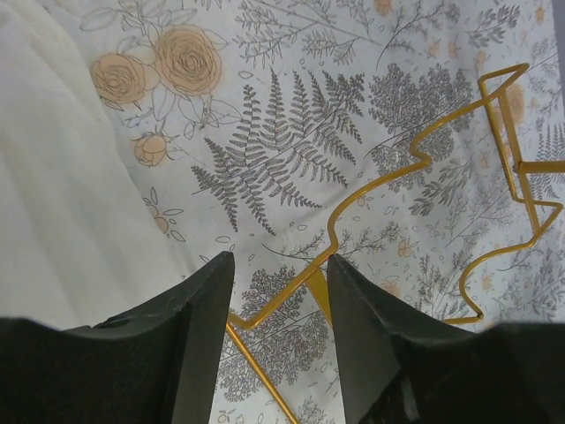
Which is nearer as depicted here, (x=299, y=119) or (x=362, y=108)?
(x=299, y=119)

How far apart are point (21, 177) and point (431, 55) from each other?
1.052ft

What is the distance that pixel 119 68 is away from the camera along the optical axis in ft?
0.597

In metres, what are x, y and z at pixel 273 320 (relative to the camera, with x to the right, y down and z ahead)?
(-0.008, 0.072, 0.240)

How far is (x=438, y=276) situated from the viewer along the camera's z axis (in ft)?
1.082

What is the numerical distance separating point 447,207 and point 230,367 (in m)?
0.245

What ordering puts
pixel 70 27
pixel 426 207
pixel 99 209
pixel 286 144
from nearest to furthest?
pixel 99 209, pixel 70 27, pixel 286 144, pixel 426 207

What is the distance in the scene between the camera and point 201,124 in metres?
0.206

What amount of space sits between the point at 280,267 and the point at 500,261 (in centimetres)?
28.7

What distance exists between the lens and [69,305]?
0.144 m

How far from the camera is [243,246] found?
0.225m

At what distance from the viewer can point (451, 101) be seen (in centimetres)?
32.4

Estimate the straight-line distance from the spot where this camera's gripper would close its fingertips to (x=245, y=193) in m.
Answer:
0.084

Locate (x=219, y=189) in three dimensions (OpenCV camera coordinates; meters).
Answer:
(-0.041, -0.017, 0.214)

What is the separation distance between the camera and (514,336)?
3.3cm

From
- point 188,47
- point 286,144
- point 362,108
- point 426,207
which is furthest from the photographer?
point 426,207

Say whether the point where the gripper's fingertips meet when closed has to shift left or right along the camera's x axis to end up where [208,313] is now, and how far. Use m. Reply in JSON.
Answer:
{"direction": "left", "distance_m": 0.019}

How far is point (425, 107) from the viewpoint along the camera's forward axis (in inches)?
12.07

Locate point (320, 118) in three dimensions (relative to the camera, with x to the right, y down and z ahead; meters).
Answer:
(0.026, -0.071, 0.250)

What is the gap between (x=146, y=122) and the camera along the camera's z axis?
191 mm

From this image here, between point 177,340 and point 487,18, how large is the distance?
425 millimetres

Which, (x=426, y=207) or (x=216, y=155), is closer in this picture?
(x=216, y=155)

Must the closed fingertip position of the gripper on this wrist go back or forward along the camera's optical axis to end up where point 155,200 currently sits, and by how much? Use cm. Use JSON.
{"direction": "forward", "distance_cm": 4.6}

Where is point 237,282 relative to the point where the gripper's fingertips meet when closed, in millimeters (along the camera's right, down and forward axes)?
(-27, 24, 75)

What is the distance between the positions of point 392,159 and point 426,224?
74 millimetres

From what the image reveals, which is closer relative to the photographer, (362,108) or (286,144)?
(286,144)

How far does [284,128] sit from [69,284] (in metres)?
0.157
